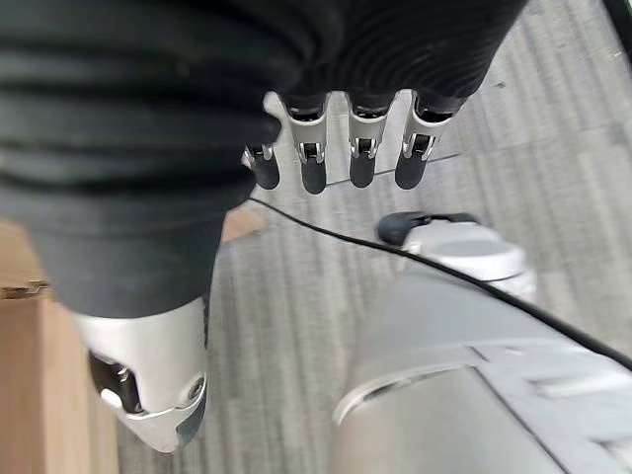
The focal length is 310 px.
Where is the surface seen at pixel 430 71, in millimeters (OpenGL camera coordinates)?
(32, 45, -79)

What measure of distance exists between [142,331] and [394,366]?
16.0 centimetres

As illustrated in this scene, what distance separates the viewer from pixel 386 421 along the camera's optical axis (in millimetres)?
164

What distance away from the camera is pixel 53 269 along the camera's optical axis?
0.202 ft

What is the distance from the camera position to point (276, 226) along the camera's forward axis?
0.688m

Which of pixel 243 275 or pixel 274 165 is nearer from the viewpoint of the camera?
pixel 274 165

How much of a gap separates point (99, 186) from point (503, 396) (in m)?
0.184

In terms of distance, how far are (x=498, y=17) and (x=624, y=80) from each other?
33.62 inches

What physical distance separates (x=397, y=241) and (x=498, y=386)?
46.9cm

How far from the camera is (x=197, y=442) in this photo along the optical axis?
25.10 inches

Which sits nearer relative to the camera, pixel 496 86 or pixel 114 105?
pixel 114 105

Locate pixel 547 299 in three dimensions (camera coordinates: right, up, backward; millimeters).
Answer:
(446, -88, -567)

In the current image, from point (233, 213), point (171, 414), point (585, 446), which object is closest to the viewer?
point (171, 414)

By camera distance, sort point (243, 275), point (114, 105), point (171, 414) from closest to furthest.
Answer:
point (114, 105)
point (171, 414)
point (243, 275)

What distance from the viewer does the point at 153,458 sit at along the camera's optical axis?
2.128 ft

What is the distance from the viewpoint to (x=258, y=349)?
2.123 feet

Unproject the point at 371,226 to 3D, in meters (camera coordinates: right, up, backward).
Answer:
(0.147, 0.051, -0.648)

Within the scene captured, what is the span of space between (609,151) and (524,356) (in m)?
0.671

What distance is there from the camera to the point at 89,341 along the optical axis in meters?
0.074

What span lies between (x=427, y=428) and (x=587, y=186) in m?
0.679

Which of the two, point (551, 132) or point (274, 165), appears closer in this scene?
point (274, 165)

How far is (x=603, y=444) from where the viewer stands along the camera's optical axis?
12.4 centimetres

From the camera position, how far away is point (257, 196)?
711mm
